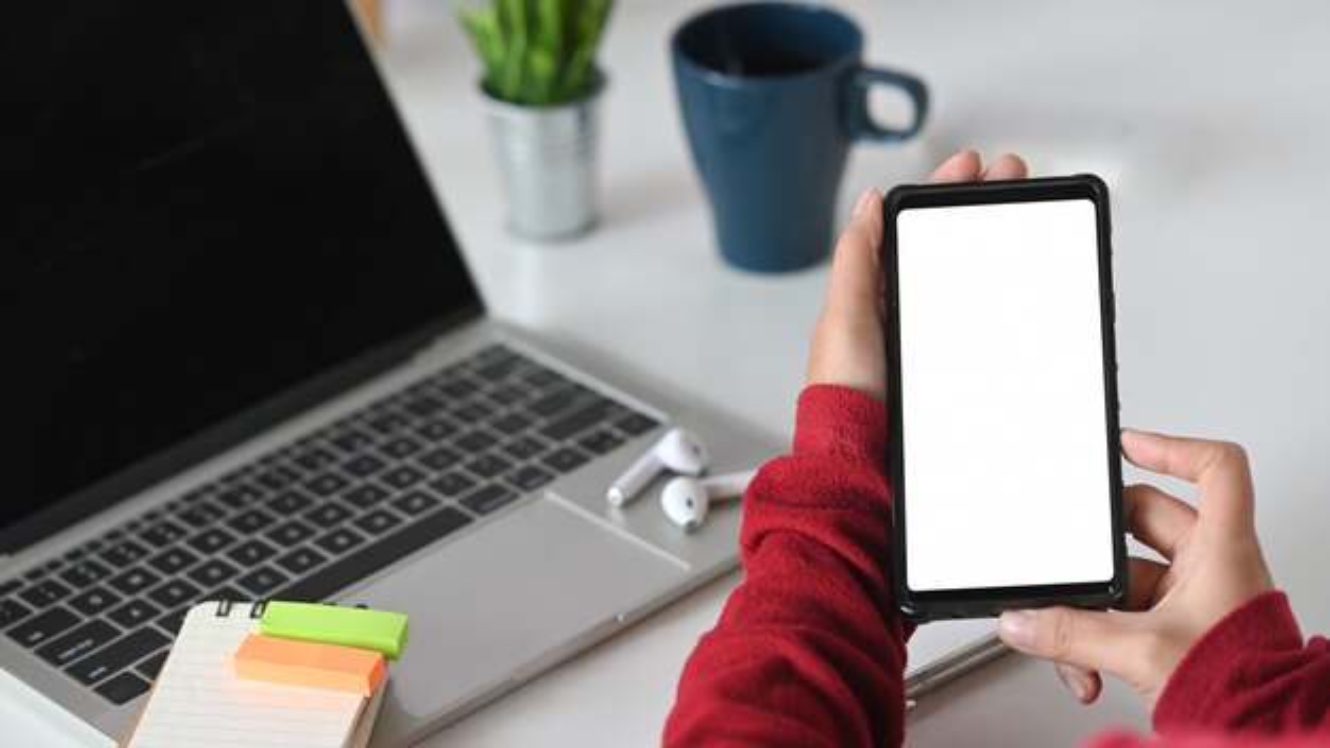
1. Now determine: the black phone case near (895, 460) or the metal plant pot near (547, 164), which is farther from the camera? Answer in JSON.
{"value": "metal plant pot"}
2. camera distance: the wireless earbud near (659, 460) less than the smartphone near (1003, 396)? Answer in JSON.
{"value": false}
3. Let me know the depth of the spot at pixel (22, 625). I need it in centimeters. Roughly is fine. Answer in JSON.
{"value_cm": 116}
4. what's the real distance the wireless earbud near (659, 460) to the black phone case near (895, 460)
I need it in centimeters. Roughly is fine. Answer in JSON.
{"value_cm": 20}
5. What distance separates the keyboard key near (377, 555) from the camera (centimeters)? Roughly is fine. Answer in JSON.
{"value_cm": 119}
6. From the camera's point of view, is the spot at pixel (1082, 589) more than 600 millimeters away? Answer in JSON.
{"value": true}
